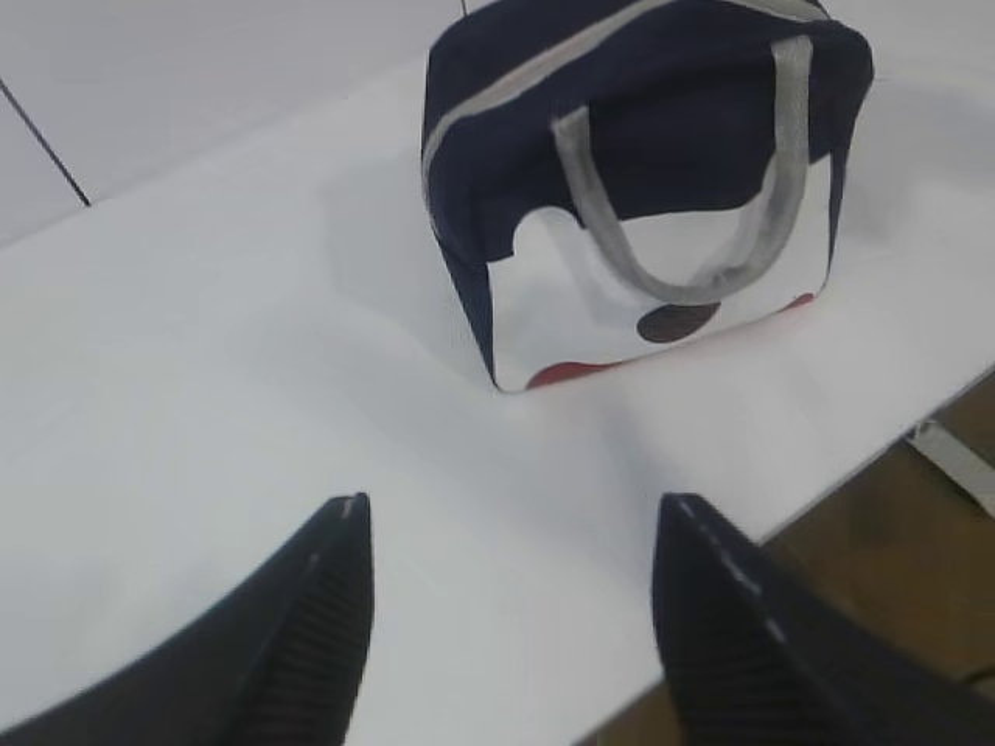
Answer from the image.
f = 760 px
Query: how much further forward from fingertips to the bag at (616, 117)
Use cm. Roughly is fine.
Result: Approx. 29 cm.
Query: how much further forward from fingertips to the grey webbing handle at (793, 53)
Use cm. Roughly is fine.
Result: Approx. 30 cm.
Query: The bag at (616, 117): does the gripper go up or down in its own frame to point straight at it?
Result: To aim directly at the bag at (616, 117), the end effector must shift, in its own frame, up.
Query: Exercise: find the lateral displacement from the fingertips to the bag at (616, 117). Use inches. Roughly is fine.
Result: Just about 2 in to the right.
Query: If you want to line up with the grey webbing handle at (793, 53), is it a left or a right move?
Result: Going by the photo, right.
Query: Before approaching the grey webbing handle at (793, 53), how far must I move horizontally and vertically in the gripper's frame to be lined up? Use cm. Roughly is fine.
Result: Shift 14 cm to the right and 7 cm up.
